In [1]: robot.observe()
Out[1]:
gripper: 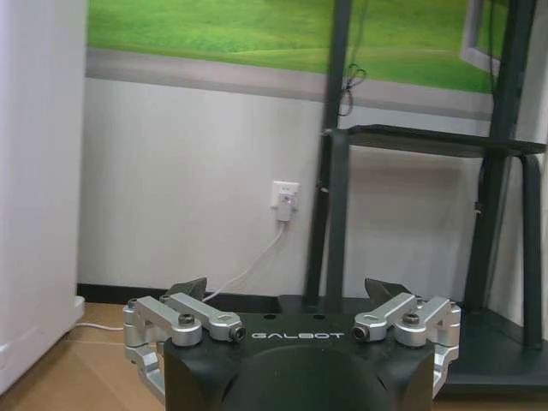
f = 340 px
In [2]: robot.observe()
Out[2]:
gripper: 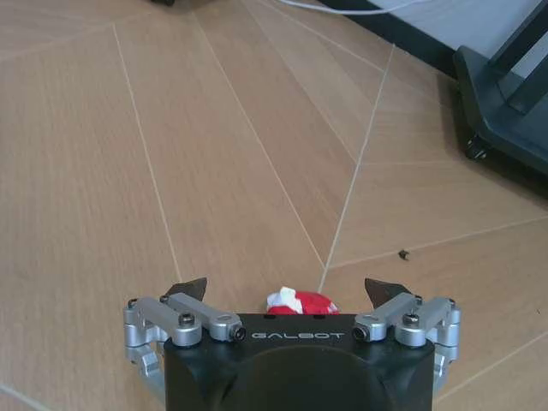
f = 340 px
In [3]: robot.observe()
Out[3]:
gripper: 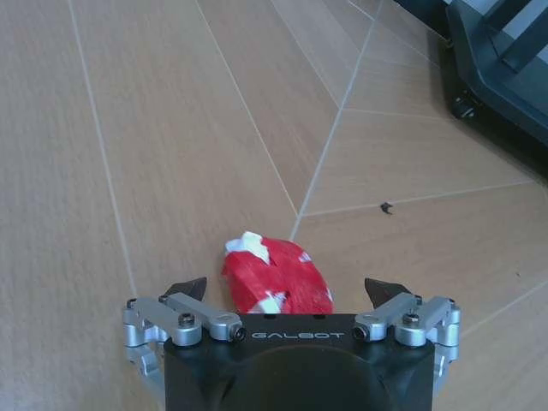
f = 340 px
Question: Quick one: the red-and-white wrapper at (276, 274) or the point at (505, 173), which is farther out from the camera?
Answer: the point at (505, 173)

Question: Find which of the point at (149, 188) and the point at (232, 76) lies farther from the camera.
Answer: the point at (232, 76)

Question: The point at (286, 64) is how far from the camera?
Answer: approx. 41.1 cm

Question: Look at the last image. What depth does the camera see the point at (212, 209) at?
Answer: approx. 24.7 cm

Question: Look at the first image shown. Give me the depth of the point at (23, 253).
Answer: approx. 56.7 cm

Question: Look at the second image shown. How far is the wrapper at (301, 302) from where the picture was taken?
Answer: approx. 26.0 cm

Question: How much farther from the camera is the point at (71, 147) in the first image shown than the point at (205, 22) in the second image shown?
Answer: 13.4 cm

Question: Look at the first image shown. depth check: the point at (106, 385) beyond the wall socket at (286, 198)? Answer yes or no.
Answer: no

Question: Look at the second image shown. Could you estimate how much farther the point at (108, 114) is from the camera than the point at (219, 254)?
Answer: approx. 5.8 cm

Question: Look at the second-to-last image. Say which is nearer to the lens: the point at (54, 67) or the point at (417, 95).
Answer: the point at (54, 67)

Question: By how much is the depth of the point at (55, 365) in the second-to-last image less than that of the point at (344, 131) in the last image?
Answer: 18.1 cm

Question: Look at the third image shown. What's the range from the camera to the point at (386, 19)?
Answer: approx. 70.4 cm

